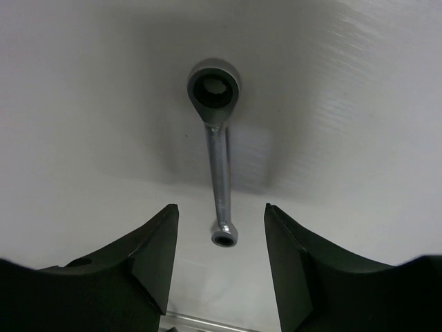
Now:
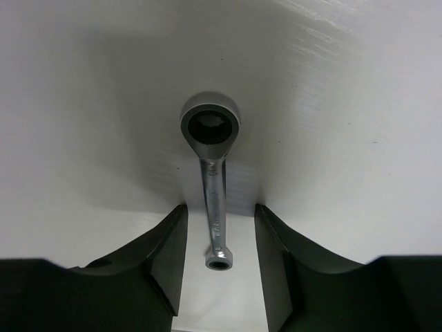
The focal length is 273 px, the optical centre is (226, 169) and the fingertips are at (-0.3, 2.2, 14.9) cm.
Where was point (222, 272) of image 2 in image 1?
[228, 248]
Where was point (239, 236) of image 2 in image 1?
[247, 217]
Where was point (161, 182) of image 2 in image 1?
[170, 150]
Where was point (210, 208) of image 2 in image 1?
[215, 179]
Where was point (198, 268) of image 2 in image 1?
[203, 244]
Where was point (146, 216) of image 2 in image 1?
[155, 186]
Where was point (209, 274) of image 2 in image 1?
[215, 250]
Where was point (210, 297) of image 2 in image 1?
[216, 277]
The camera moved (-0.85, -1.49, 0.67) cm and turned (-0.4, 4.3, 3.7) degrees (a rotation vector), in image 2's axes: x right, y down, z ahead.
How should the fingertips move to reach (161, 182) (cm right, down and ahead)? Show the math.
In image 1: (170, 150)
Lens distortion: small
With the camera's turn undone = (170, 150) rotated by (0.4, -4.3, -3.7) degrees = (147, 152)
Shift in y = 152 - 182 = -30 px
Pixels from centre = 152 - 169 = -17 px
Depth = (focal length * move down - pixels from centre * move ahead) / shift = (273 * (-1.49) - (-17) * 0.67) / (-30) = (-406.77 - (-11.39)) / (-30) = -395.38 / (-30) = 13.2 cm
Right of the camera = (x - centre x) * depth / focal length = (161 - 226) * 13.2 / 273 = -3.1 cm
Down from the camera = (y - centre y) * depth / focal length = (182 - 169) * 13.2 / 273 = 0.6 cm
From the fingertips = (right, down, depth) - fingertips = (-3.1, 0.6, 13.2) - (-0.3, 2.2, 14.9) = (-2.8, -1.6, -1.7) cm
Between the fingers? no
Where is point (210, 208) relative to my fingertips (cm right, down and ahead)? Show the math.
In image 1: (215, 179)
Lens distortion: small
With the camera's turn undone = (215, 179) rotated by (0.4, -4.3, -3.7) degrees = (195, 179)
Shift in y = 179 - 208 = -29 px
Pixels from centre = 179 - 169 = 10 px
Depth = (focal length * move down - pixels from centre * move ahead) / shift = (273 * (-1.49) - 10 * 0.67) / (-29) = (-406.77 - 6.7) / (-29) = -413.47 / (-29) = 14.3 cm
Right of the camera = (x - centre x) * depth / focal length = (210 - 226) * 14.3 / 273 = -0.8 cm
Down from the camera = (y - centre y) * depth / focal length = (208 - 169) * 14.3 / 273 = 2.0 cm
From the fingertips = (right, down, depth) - fingertips = (-0.8, 2.0, 14.3) - (-0.3, 2.2, 14.9) = (-0.5, -0.2, -0.6) cm
Between the fingers? yes
